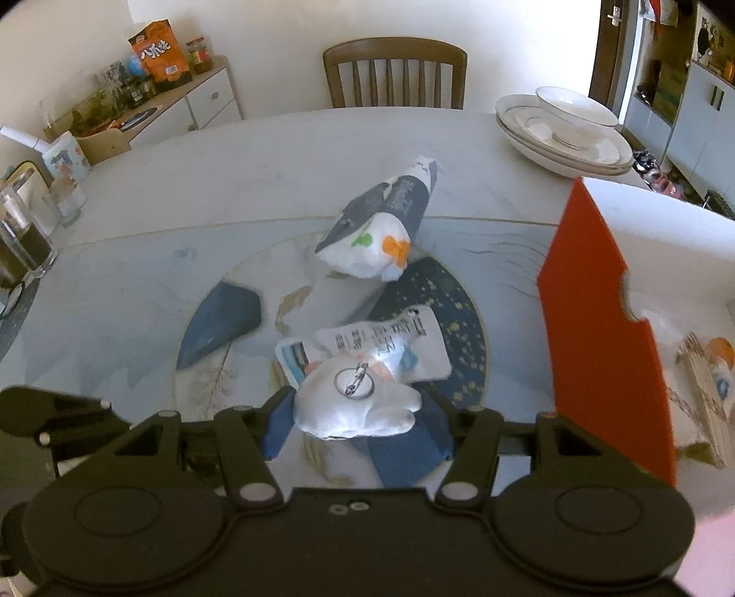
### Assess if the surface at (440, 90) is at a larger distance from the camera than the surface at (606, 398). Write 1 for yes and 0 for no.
1

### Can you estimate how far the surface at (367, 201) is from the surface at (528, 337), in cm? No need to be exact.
about 17 cm

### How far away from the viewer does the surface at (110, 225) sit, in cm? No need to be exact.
about 40 cm

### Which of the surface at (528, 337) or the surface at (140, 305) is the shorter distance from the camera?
the surface at (528, 337)

